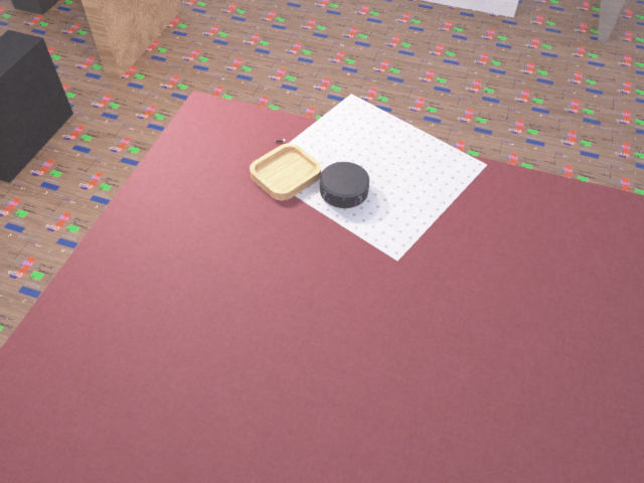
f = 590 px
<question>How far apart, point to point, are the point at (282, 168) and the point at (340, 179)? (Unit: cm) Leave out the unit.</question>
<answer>11.7</answer>
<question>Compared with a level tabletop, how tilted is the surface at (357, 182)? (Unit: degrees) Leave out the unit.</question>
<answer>0</answer>
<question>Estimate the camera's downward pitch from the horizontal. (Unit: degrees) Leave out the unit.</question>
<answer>52</answer>
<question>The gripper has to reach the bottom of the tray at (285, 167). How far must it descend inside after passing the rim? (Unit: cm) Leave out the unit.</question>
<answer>1.0</answer>
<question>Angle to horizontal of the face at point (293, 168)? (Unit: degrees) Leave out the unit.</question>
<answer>0</answer>
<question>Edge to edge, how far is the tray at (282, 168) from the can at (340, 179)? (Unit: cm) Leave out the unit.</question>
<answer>1.0</answer>
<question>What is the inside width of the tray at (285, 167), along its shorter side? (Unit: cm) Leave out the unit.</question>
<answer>8.2</answer>
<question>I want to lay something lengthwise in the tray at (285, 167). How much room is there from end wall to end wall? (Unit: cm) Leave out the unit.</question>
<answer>9.1</answer>
